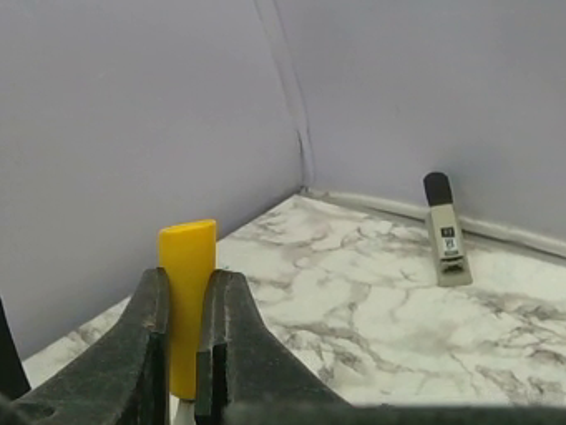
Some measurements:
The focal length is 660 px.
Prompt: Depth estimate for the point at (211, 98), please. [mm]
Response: 837 mm

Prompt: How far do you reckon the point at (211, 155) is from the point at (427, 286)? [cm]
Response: 33.5 cm

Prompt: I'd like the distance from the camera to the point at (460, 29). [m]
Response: 0.665 m

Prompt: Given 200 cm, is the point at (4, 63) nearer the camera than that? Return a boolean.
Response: true

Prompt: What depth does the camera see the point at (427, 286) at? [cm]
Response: 67.3 cm

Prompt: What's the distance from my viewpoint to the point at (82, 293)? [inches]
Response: 30.4 in

